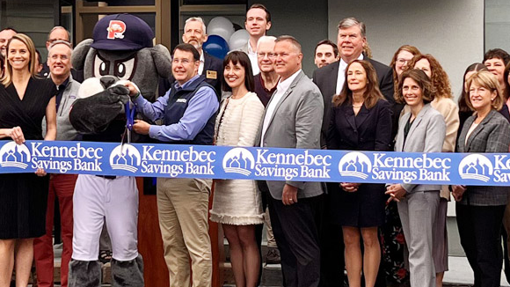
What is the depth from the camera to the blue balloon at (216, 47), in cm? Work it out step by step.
Edge pixels: (205, 41), (228, 52)
Real size across the view ≈ 27.8 cm
Apparent size = √((228 - 205)² + (52 - 41)²) = 25 px
Focal length ≈ 1010 px
Depth = focal length · real size / apparent size = 1010 · 27.8 / 25 = 1123.1 cm
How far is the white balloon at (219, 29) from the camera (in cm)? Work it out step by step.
Edge pixels: (208, 23), (233, 32)
Real size across the view ≈ 31.2 cm
Apparent size = √((233 - 208)² + (32 - 23)²) = 27 px
Depth = focal length · real size / apparent size = 1010 · 31.2 / 27 = 1167.1 cm
